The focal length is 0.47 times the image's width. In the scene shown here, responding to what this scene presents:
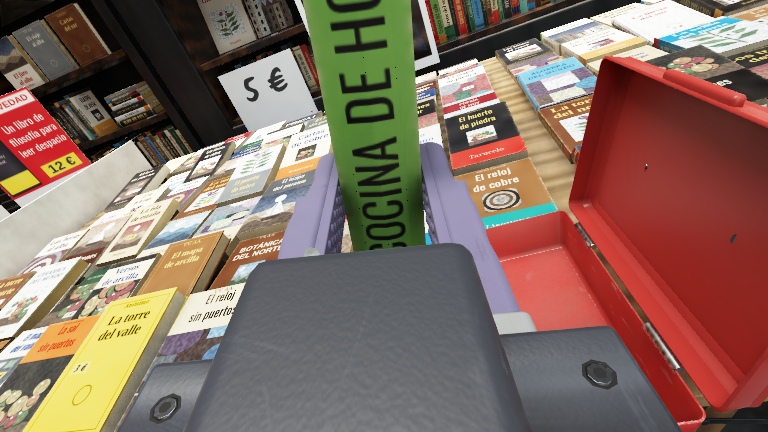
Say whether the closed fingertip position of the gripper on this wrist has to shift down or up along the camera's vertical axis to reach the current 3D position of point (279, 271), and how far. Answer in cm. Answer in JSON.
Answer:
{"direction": "down", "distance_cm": 3.1}

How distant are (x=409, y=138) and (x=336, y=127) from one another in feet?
0.08

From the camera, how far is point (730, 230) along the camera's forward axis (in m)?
0.25

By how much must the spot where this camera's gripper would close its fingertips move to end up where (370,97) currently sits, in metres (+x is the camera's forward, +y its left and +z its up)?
(-0.050, 0.003, 0.014)

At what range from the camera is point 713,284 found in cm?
26.2

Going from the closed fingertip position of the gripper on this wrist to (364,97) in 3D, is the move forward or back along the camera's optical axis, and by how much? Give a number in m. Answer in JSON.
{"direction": "back", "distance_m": 0.050}

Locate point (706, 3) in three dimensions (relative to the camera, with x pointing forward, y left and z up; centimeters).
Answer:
(86.2, -75.2, 49.5)

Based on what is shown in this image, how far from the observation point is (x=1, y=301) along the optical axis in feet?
2.83

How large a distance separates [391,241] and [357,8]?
0.08 meters

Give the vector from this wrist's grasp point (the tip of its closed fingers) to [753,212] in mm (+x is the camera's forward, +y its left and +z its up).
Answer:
(62, -230, -21)

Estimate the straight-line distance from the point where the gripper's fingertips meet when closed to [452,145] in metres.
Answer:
0.57

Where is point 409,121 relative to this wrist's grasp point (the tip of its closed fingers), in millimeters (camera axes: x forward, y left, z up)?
(-42, -10, 9)

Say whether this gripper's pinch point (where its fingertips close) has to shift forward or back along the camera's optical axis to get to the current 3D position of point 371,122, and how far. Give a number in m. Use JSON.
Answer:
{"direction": "back", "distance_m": 0.045}

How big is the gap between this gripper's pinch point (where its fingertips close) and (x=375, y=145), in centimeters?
4.1

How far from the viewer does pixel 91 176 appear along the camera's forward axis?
4.480ft

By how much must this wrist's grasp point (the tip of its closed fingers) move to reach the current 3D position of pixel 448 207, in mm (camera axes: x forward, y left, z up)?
(-52, -21, -21)

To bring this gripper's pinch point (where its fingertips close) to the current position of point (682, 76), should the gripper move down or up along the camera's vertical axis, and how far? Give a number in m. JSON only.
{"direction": "up", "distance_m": 0.072}

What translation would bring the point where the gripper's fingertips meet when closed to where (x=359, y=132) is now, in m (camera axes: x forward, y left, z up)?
(-0.043, 0.007, 0.005)

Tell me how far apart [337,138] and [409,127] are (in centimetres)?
2.5

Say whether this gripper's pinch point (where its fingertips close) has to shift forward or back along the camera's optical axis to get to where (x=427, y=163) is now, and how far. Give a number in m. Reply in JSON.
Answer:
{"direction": "back", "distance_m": 0.023}
